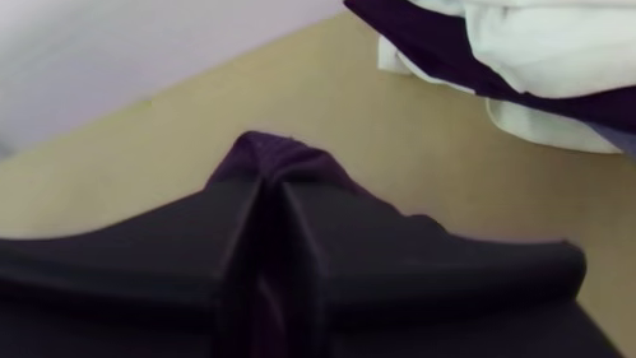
> Give the depth of point <72, 209> relative to the camera. I need it in cm.
46.4 cm
> Compute the depth of point <119, 241> in camera coordinates. I need it in cm.
5.0 cm
> Quick one: depth of point <17, 56>, in cm?
53.9 cm
